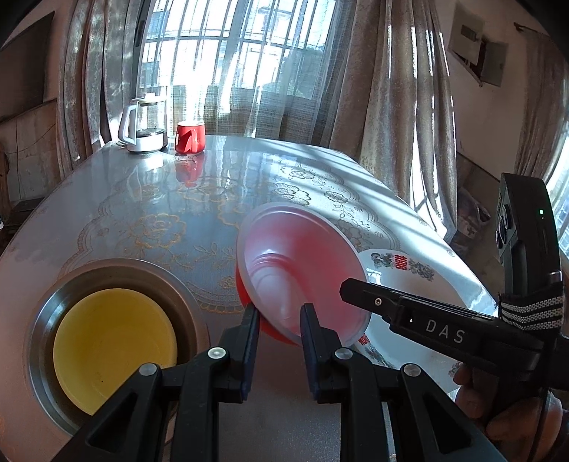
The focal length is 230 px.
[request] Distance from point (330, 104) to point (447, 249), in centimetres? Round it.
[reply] The distance is about 91 cm.
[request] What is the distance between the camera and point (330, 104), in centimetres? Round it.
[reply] 103 cm.
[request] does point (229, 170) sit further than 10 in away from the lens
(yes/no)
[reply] Yes
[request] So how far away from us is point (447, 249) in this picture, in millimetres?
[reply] I'd say 458 mm.
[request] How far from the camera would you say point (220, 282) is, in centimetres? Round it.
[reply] Maybe 25 cm.
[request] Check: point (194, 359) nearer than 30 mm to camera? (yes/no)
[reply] No
